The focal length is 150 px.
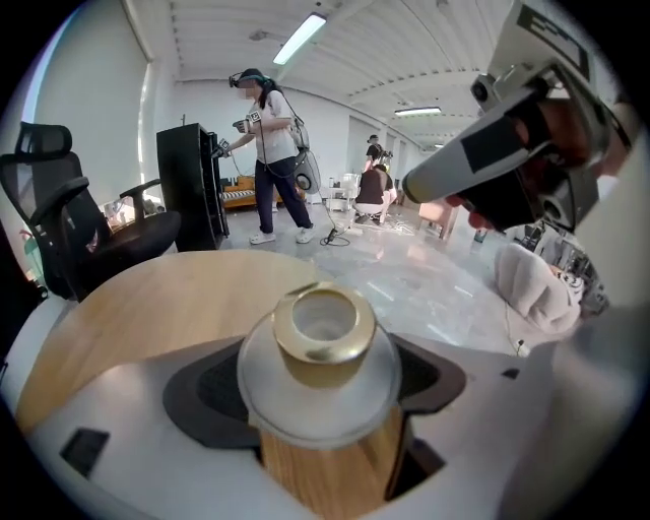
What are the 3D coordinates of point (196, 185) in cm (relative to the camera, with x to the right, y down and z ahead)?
(-100.0, -57.1, 91.4)

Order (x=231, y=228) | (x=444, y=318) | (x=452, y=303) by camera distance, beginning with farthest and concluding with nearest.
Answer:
(x=231, y=228) → (x=452, y=303) → (x=444, y=318)

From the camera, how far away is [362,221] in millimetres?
2367

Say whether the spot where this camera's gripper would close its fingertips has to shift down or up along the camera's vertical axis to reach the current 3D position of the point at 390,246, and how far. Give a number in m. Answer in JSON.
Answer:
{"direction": "up", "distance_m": 0.198}

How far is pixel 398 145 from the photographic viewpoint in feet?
15.78

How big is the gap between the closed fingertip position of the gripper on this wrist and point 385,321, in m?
0.77

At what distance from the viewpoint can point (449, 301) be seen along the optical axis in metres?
0.90

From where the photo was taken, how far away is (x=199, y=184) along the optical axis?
92.2 cm

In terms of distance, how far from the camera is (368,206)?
7.068 feet

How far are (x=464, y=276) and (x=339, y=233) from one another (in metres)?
1.47

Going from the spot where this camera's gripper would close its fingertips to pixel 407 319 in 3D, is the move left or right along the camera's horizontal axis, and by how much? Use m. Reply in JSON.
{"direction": "right", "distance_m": 0.451}

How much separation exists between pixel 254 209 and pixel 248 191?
15.18 inches

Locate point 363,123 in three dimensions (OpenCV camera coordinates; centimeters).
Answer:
(117.4, -427.2, 383.0)

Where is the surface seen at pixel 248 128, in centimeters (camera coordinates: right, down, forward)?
(-55.0, -92.9, 82.6)

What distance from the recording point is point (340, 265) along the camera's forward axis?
1.22 meters

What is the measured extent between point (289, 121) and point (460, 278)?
198.0cm

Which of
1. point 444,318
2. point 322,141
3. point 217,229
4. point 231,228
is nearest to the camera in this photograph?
point 444,318

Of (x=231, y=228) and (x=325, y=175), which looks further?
(x=325, y=175)

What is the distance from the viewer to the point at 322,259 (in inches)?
50.76

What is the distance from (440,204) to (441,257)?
1.00 metres

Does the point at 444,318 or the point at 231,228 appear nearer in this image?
the point at 444,318

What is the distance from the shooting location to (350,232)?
1971mm

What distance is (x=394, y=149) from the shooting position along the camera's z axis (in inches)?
189.29

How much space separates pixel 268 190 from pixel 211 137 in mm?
798

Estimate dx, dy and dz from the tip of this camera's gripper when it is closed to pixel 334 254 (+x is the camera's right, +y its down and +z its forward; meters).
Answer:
(0.073, -0.095, 1.284)

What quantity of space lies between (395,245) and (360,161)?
405.2cm
